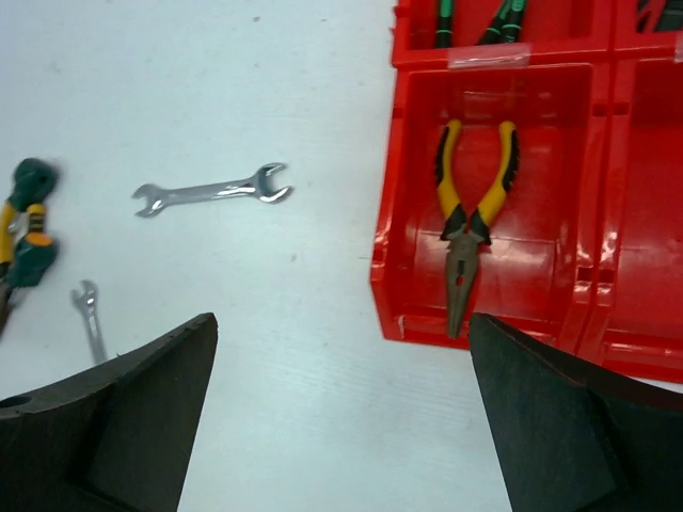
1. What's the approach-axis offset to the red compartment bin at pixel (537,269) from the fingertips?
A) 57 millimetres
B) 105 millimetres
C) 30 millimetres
B
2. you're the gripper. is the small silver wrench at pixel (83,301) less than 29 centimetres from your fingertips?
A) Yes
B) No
B
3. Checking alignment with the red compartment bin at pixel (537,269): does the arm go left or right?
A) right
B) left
A
